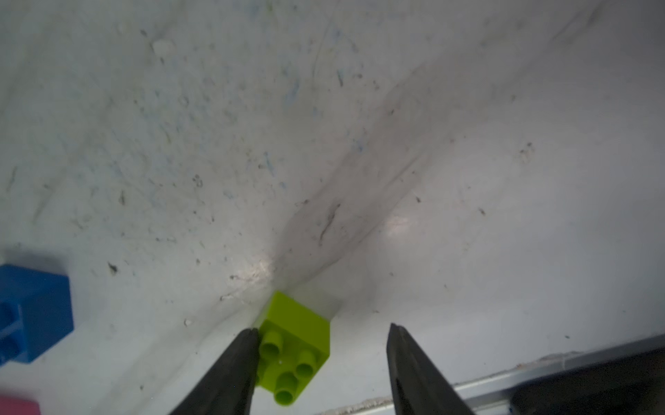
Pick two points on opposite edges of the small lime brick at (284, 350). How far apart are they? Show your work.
Real size ≈ 2.6 cm
Edges: (259, 334), (317, 371)
Size in the image = sqrt((317 - 259)^2 + (371 - 334)^2) = 69 px
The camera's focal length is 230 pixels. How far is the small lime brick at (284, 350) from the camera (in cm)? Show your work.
Depth = focal length * real size / size in the image = 230 * 2.6 / 69 = 8.7 cm
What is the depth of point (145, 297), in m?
0.114
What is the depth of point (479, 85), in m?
0.086
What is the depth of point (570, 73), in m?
0.083
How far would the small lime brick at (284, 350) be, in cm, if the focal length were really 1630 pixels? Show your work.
Depth = focal length * real size / size in the image = 1630 * 2.6 / 69 = 61.4 cm
